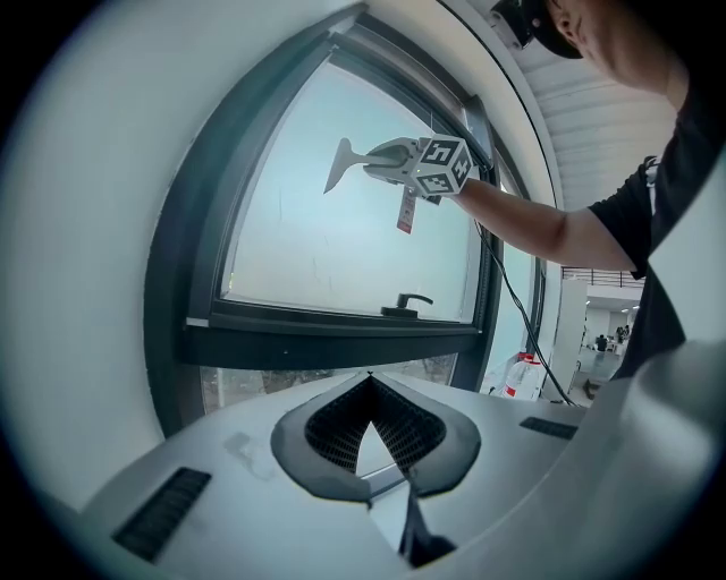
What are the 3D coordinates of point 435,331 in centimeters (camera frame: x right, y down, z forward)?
(19.4, 11.9, 45.6)

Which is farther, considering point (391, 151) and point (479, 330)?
point (479, 330)

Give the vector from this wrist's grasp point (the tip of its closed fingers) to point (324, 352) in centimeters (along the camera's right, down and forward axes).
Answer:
(-8.3, 6.3, 18.8)

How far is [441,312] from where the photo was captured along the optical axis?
56.0 cm

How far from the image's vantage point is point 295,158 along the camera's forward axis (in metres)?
0.299

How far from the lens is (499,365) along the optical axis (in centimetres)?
112.8

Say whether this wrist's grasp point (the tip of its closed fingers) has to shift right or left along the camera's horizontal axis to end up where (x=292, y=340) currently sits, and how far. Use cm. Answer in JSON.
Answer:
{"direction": "left", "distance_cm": 13.0}

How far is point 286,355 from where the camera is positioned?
0.859 ft

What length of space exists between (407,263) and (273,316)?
1.178 ft

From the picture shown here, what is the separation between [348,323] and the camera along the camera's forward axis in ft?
1.061

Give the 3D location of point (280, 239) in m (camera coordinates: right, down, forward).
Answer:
(-0.166, -0.097, 0.307)

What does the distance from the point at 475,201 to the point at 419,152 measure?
141 millimetres

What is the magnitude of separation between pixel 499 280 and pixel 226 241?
87.0 centimetres

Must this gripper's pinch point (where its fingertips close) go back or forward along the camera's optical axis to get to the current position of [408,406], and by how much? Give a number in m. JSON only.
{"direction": "back", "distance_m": 0.037}

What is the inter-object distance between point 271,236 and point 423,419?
0.351 m

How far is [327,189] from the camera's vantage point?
33.0cm

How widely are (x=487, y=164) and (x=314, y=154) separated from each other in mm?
794

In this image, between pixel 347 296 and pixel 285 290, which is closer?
pixel 285 290

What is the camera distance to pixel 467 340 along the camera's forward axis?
59.0cm

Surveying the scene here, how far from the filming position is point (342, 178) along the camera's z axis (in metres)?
0.355

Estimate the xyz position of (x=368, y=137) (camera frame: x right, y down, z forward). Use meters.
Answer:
(0.006, -0.411, 0.374)

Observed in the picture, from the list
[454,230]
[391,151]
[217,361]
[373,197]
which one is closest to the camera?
[217,361]

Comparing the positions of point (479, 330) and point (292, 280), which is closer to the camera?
point (292, 280)

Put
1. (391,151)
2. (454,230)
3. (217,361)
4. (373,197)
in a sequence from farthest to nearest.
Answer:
(454,230)
(373,197)
(391,151)
(217,361)

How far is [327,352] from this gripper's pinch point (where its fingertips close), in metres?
0.216

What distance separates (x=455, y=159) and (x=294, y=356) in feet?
1.309

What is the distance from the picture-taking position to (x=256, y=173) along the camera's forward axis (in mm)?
243
